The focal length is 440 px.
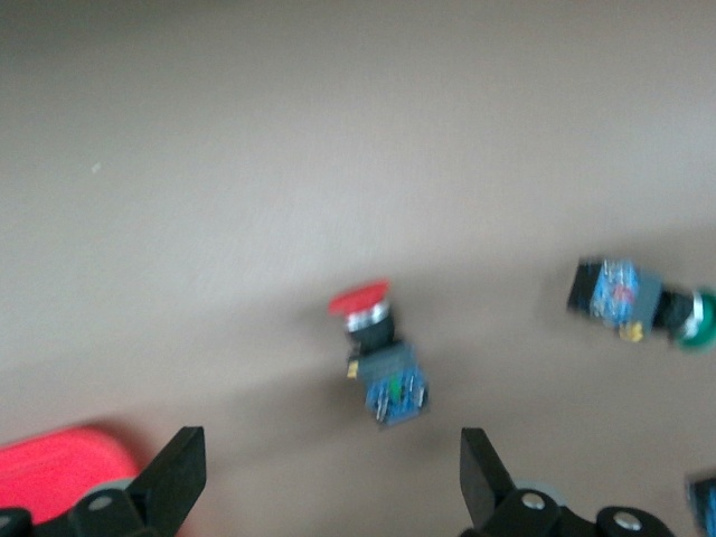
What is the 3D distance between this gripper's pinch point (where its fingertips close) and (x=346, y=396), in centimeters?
11.3

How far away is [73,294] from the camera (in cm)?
26.8

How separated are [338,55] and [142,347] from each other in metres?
0.220

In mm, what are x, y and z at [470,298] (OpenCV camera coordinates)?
(70, 16, 277)

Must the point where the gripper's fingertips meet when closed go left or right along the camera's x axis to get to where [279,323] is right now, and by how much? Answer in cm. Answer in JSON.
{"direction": "left", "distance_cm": 4.1}

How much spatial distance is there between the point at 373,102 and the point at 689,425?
29.6cm

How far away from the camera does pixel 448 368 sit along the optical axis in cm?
27.8

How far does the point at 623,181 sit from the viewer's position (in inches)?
10.95

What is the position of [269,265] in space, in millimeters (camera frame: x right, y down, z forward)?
(-58, -5, 272)

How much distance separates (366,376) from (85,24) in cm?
27.3

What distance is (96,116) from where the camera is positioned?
0.265 m

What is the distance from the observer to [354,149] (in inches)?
10.69

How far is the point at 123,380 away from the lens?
27.0 cm

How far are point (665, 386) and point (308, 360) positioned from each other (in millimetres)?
235

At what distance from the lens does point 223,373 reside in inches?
10.73

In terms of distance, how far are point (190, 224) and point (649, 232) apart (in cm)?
29.4

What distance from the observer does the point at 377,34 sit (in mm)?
270

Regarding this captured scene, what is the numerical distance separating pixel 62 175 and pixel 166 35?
4.24 inches

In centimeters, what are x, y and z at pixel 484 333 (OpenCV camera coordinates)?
(7.9, 3.9, 27.8)

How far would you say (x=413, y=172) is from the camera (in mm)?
273

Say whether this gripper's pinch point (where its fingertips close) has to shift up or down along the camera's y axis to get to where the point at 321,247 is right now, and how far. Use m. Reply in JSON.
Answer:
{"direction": "up", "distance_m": 0.078}

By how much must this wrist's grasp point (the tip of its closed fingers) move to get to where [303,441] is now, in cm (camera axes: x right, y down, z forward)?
(-2.6, 4.5, 11.1)
